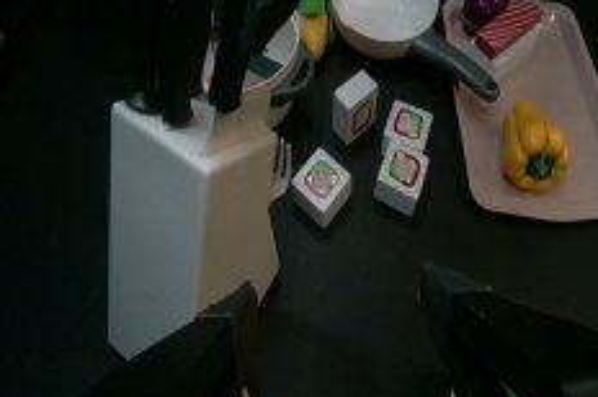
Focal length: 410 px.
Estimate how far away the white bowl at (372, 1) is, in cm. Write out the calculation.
Physical size: about 11.6 cm
Endpoints: (331, 1), (439, 1)
Size in the image = 439 - 331 = 108 px
Distance from the camera = focal length * physical size / size in the image = 410 * 11.6 / 108 = 44.0 cm
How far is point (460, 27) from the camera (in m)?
0.451
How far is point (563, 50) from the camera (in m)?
0.439
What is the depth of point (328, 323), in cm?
30.3
